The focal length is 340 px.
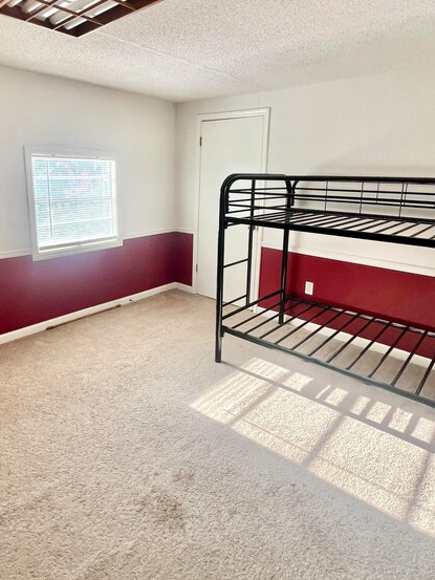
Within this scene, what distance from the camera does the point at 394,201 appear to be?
200 cm

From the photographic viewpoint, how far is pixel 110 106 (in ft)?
9.40

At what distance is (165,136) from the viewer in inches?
135

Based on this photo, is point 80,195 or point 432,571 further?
point 80,195

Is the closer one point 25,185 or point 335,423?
point 335,423

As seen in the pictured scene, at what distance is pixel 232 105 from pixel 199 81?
0.59 metres

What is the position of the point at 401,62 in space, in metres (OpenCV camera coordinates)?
(1.17, -1.47, 2.07)

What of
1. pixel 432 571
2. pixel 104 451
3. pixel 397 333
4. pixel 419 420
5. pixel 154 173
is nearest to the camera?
pixel 432 571

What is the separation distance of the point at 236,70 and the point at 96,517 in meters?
2.66

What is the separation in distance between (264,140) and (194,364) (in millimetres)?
2008

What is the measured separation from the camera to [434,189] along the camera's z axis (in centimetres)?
233

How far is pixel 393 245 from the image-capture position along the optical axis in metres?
2.52

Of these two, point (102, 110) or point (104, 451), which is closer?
point (104, 451)

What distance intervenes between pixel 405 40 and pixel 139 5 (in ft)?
4.63

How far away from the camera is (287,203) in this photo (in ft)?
8.57

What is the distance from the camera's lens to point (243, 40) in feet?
5.62

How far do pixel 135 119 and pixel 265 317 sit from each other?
2272 millimetres

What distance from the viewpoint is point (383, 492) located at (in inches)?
66.2

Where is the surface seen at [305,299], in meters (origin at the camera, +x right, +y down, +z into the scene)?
(0.75, 0.04, 3.04)

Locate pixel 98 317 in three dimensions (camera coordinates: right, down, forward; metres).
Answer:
(-1.14, 0.22, 3.23)

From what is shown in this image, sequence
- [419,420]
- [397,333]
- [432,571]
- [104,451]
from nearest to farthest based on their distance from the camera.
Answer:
[432,571]
[104,451]
[419,420]
[397,333]

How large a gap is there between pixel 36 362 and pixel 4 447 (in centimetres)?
79

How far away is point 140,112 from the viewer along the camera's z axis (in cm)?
313
